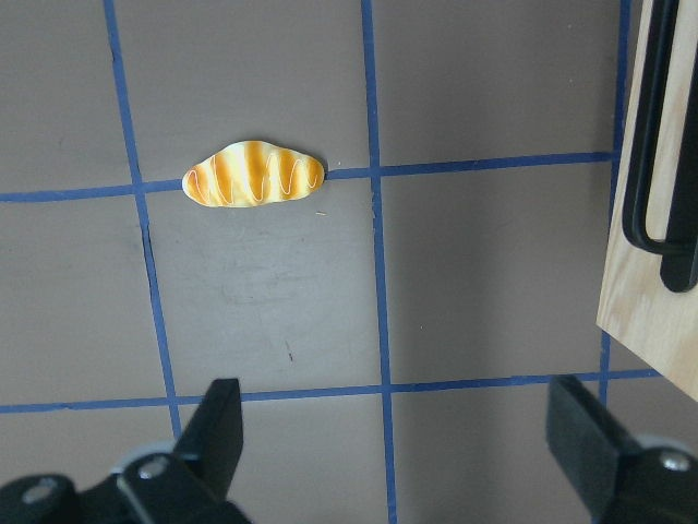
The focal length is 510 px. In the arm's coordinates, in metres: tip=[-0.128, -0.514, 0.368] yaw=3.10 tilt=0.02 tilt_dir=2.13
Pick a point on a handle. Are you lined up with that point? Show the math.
Handle: at (651, 140)
Going straight down, the gripper lands at: (373, 219)
Error right in the picture ≈ 0.149 m
Error up in the picture ≈ 0.074 m
Picture right, in the arm's axes = (cos(yaw), sin(yaw)) = (cos(3.10), sin(3.10)) = (-0.999, 0.042)
Picture up, in the arm's axes = (-sin(yaw), cos(yaw)) = (-0.042, -0.999)
Move = error right × picture right + error up × picture up = 0.149 × (-0.999, 0.042) + 0.074 × (-0.042, -0.999) = (-0.152, -0.068) m
Target = tip + move = (-0.128, -0.514) + (-0.152, -0.068) = (-0.280, -0.582) m
Distance to move = √((-0.152)² + (-0.068)²) = 0.167 m
Lined up (within 0.02 m)? 0.167 ≥ 0.02, so no
